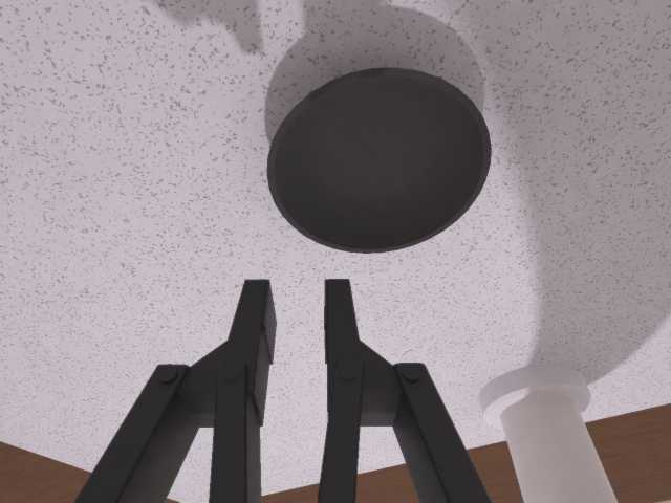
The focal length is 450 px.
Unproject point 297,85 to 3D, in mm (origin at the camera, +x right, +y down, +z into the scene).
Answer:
(-16, -70, 191)

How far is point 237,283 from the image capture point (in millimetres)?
281

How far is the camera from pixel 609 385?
0.403 meters

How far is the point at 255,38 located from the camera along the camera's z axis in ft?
0.578

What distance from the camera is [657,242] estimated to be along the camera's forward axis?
0.271 meters

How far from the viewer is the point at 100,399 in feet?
1.249

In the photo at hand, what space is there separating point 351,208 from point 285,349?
5.94 inches

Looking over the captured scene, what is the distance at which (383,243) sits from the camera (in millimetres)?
228

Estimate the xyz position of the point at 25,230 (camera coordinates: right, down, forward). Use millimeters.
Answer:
(-165, -11, 242)

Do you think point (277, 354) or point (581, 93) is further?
point (277, 354)

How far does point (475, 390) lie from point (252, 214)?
270mm

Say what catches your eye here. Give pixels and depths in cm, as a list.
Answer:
- bowl (379, 160): 21.5 cm

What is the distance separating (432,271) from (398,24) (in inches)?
5.92

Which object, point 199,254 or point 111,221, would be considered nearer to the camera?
point 111,221

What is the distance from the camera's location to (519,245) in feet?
0.877

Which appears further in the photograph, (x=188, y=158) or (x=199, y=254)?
(x=199, y=254)

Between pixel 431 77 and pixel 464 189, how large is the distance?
6.1 centimetres

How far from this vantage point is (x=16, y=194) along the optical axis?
0.737 ft
